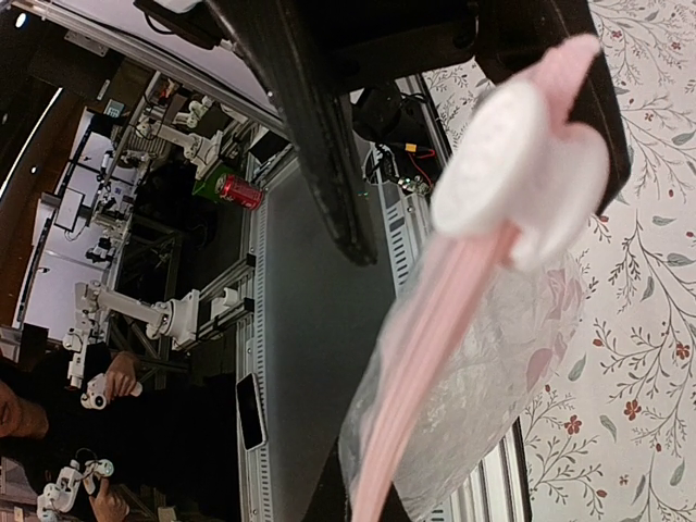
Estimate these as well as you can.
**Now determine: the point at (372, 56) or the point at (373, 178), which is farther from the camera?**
The point at (373, 178).

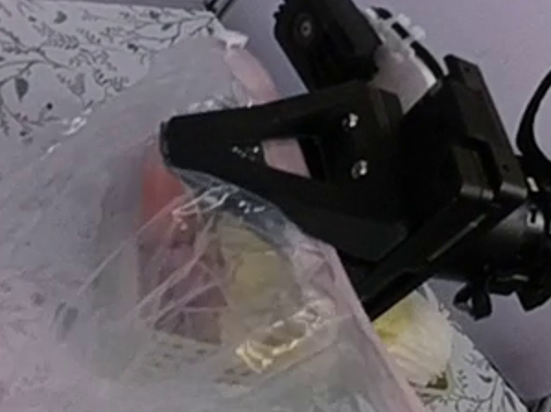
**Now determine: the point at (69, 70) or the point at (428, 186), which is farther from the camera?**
The point at (69, 70).

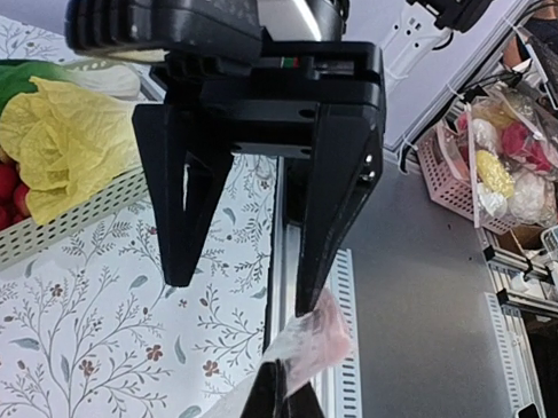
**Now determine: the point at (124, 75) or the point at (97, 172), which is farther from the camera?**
The point at (124, 75).

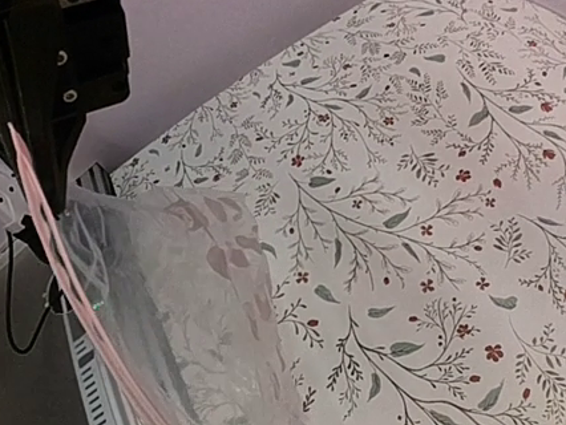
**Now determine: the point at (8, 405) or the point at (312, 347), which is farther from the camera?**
The point at (8, 405).

